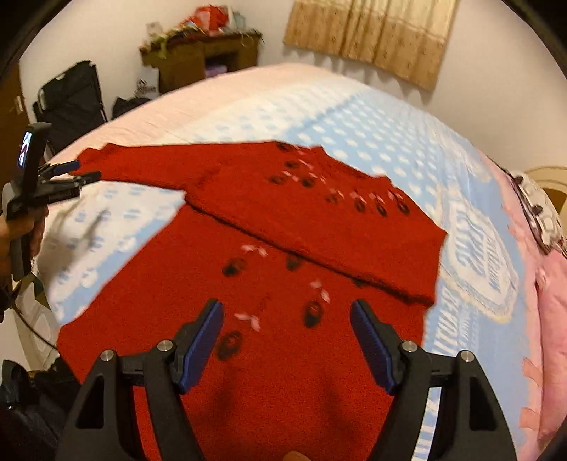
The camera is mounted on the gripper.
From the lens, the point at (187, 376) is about 61 mm away.
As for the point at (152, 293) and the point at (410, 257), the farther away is the point at (410, 257).
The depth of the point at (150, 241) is 242 mm.
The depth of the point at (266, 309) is 213 mm.
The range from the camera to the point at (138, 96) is 1383 mm.
